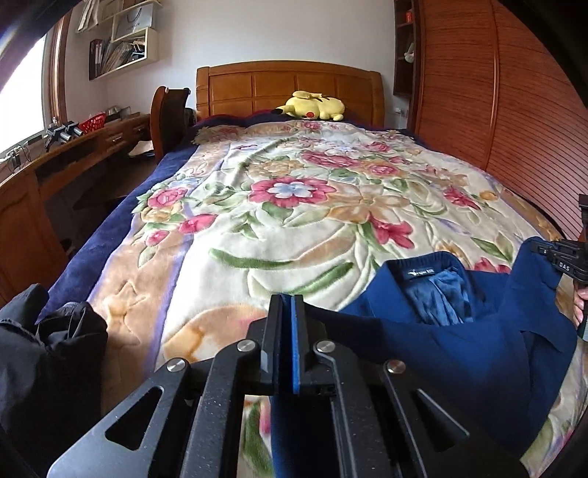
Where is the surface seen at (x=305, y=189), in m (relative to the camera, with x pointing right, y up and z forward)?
(0.040, 0.140, 0.532)

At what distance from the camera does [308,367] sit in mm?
71

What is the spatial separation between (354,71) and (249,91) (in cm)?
82.7

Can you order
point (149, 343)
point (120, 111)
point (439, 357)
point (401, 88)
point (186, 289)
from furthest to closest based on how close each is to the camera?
point (401, 88), point (120, 111), point (186, 289), point (149, 343), point (439, 357)

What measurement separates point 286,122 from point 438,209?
106.7 cm

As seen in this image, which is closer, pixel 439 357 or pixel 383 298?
pixel 439 357

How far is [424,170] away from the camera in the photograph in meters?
0.731

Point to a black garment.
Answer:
(44, 349)

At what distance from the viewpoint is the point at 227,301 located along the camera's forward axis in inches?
10.53

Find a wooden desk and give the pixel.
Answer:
[55,166]

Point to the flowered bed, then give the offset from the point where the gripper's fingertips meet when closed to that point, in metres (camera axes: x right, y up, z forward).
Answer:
[294,221], offset (0.010, 0.084, 0.286)

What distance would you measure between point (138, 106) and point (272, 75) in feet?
3.573

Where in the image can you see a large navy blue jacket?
[459,353]

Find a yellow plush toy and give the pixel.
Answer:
(312, 107)

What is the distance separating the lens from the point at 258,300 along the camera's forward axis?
0.270m

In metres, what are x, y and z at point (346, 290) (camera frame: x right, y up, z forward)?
(0.075, -0.055, 0.286)

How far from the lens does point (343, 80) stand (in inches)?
52.53

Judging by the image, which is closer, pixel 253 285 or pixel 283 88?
pixel 253 285

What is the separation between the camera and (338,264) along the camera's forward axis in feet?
1.069

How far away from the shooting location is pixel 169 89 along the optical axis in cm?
72.2

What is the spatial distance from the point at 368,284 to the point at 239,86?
1.613 meters

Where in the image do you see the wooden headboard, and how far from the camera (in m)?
(290, 88), 1.330 m

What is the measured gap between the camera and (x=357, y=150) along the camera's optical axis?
938mm
